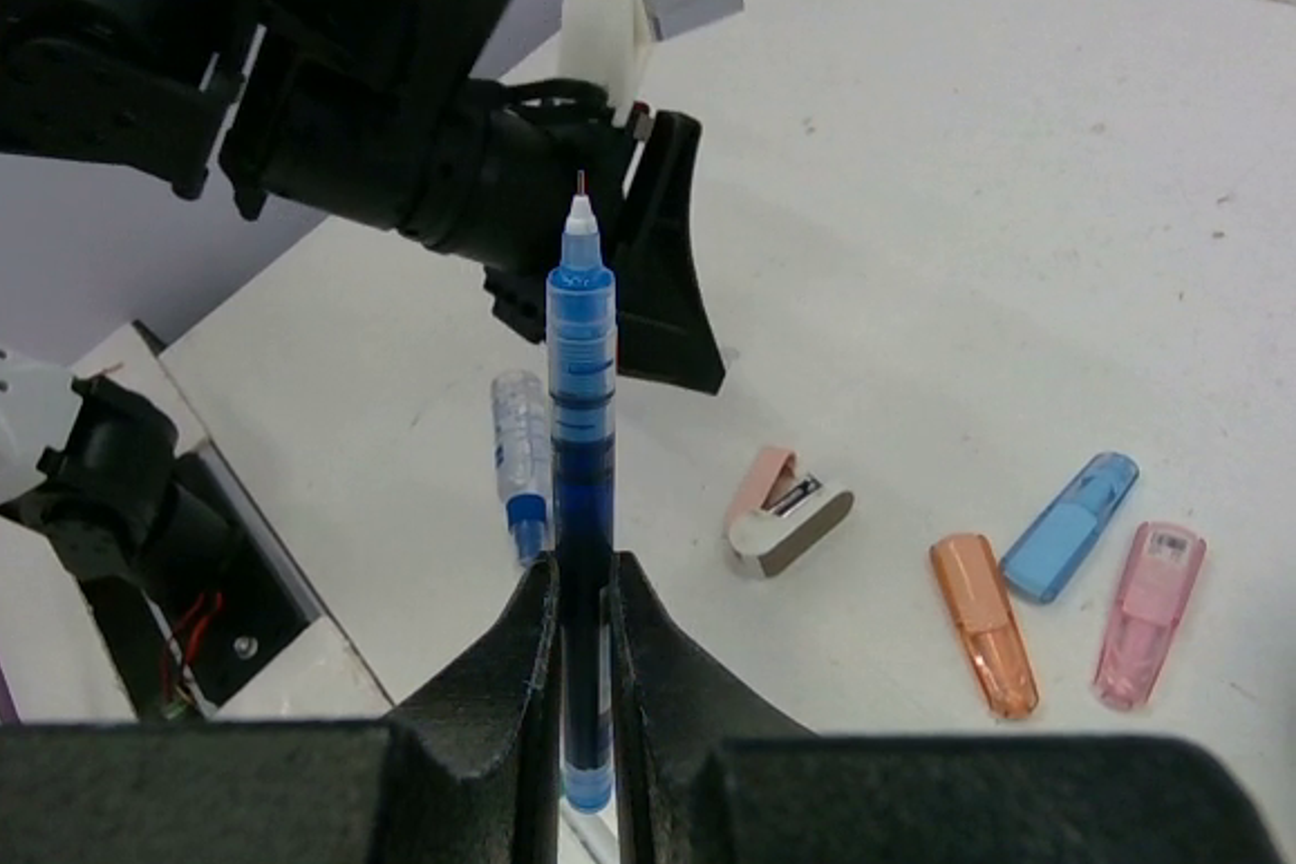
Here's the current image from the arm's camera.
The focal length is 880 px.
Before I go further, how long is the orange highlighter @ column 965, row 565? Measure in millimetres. 85 mm or so.
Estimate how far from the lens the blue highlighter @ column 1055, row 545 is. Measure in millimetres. The camera is 395 mm from the blue highlighter @ column 1055, row 545.
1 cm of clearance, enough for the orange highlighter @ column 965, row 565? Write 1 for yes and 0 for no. 0
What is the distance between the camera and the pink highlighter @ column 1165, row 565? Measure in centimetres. Roughly 37.5 cm from the viewpoint.
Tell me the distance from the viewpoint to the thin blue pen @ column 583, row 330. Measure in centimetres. The depth is 11.8 cm.
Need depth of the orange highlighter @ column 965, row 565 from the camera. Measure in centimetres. 40.2 cm or so.
